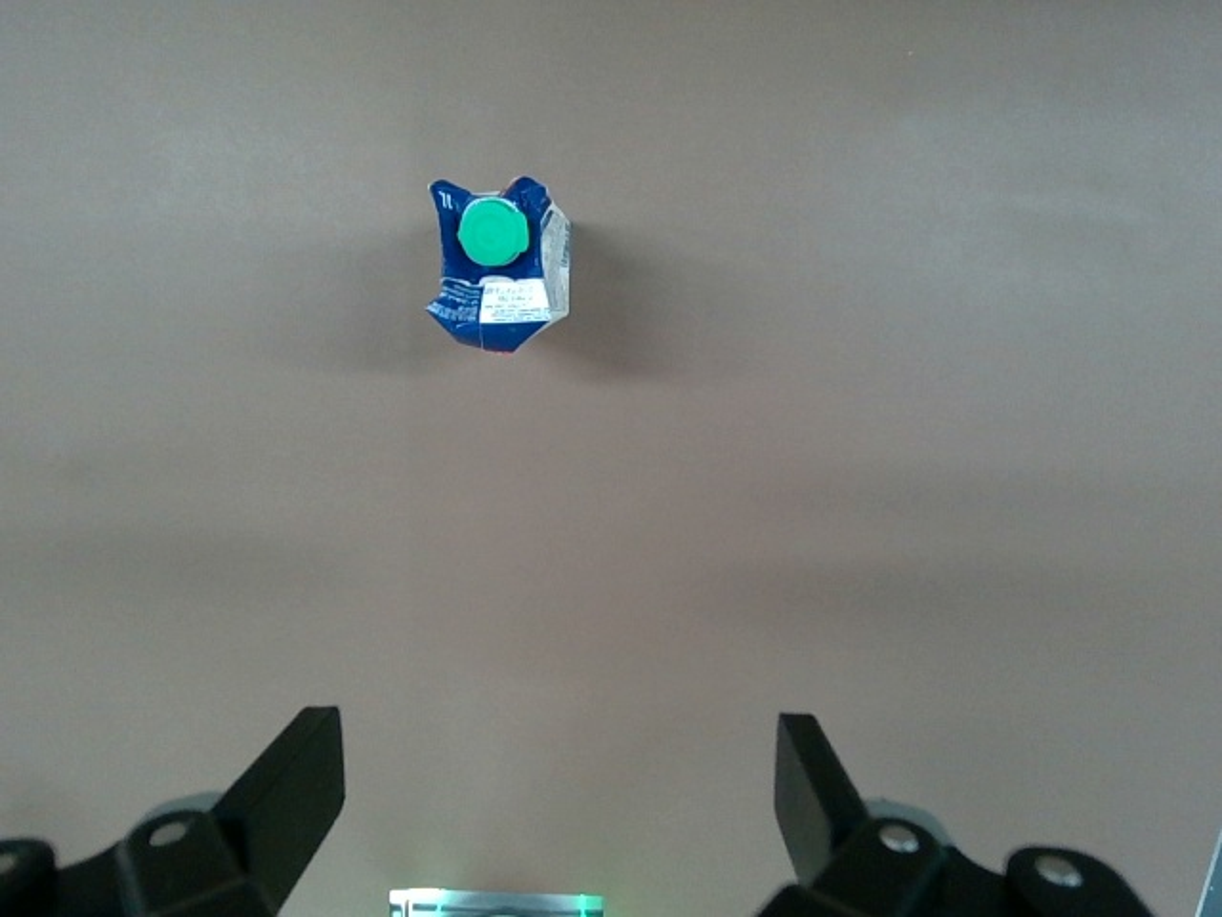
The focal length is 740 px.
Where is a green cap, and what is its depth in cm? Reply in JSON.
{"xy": [493, 234], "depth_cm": 36.1}
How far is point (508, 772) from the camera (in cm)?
65.1
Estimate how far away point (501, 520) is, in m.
0.598
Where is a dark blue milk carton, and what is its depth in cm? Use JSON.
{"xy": [503, 295], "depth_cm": 37.0}
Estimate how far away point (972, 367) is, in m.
0.580
